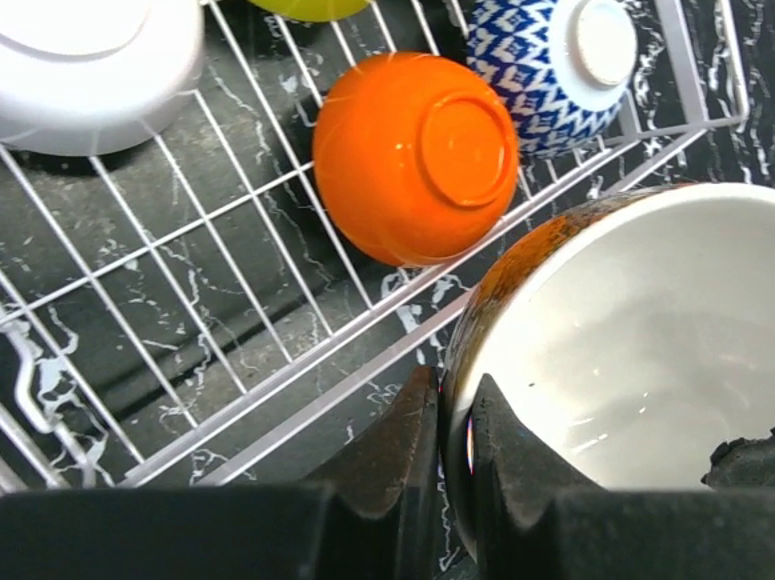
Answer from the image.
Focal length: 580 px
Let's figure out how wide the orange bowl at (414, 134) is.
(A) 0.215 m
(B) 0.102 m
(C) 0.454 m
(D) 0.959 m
B

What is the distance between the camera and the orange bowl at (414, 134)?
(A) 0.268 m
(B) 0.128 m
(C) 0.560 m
A

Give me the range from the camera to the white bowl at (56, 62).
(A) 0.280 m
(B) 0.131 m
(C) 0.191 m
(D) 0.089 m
C

